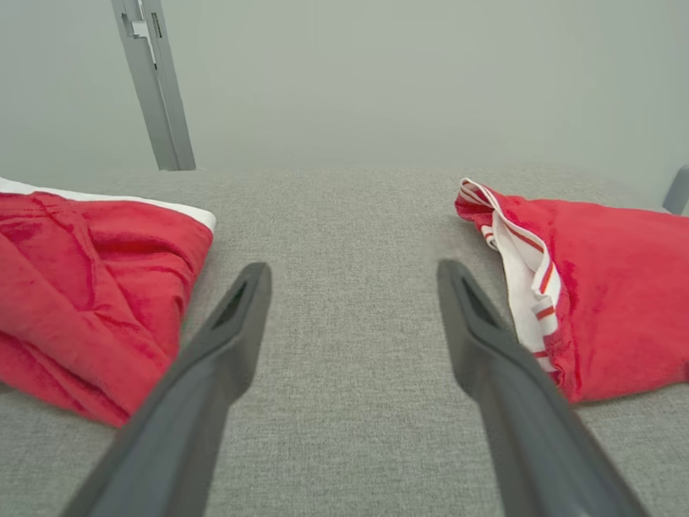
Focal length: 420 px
1. Is the gap between the camera and the spot at x=325, y=321 smaller than 400 mm?
A) No B) Yes
B
2. Could you check which is nearer to the camera, the spot at x=296, y=178 or the spot at x=172, y=329?
A) the spot at x=172, y=329 B) the spot at x=296, y=178
A
3. Guess how far the spot at x=13, y=169 is from the lens.
A) 1183 mm B) 498 mm C) 768 mm
C
4. Checking: how far is the spot at x=553, y=334 from the spot at x=13, y=169?
A) 948 mm B) 532 mm
A
5. Camera-to-spot at x=553, y=334 range?
A) 28 mm B) 210 mm C) 55 mm D) 108 mm
B
6. I want to know how far the spot at x=462, y=134 is from the camera.
A) 756 mm B) 1379 mm
A
7. I'm checking: the spot at x=319, y=484 further than 100 mm from the camera?
A) No B) Yes
B
8. what is distance between the spot at x=172, y=329 and the spot at x=319, y=484
A) 164 mm B) 110 mm
B
